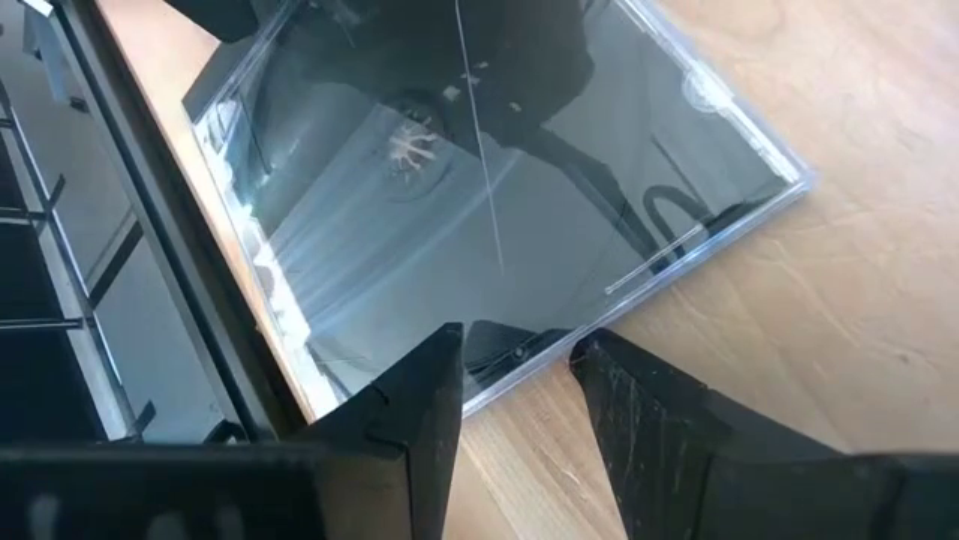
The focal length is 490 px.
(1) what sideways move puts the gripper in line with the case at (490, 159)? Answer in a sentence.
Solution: The left-right offset of the case at (490, 159) with respect to the end effector is 8 millimeters to the left.
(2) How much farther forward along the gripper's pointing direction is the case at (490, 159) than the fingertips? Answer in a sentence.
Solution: Measured along the approach axis, the fingertips are short of the case at (490, 159) by 16 millimeters.
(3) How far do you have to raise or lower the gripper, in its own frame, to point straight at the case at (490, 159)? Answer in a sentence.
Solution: To line the gripper up with the case at (490, 159) in its own frame, it must move 41 millimeters up.
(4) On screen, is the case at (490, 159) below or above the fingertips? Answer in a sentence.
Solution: The case at (490, 159) appears above the fingertips in the camera image.
